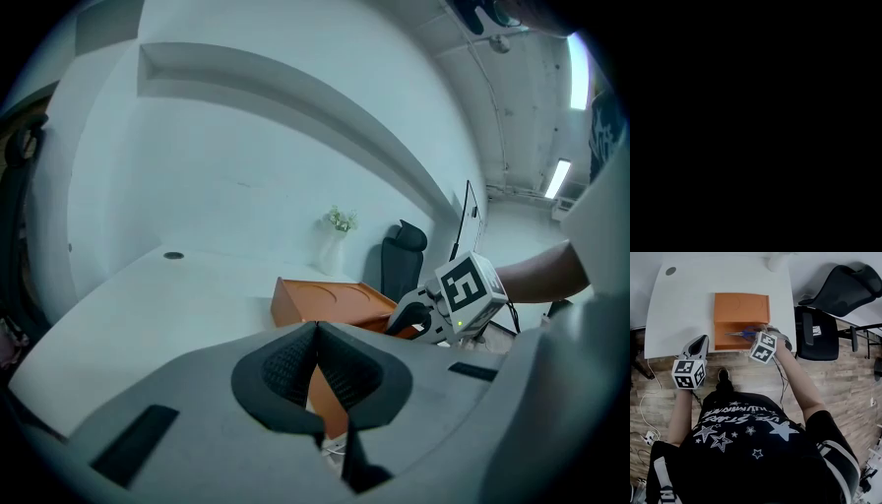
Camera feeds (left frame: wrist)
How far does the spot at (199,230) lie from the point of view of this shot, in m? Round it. 0.48m
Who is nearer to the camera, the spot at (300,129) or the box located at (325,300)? The box located at (325,300)
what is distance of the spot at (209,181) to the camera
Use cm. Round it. 44cm
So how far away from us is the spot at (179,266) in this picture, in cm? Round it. 35cm
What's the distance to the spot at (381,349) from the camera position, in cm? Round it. 6cm
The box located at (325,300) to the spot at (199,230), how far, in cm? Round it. 53cm
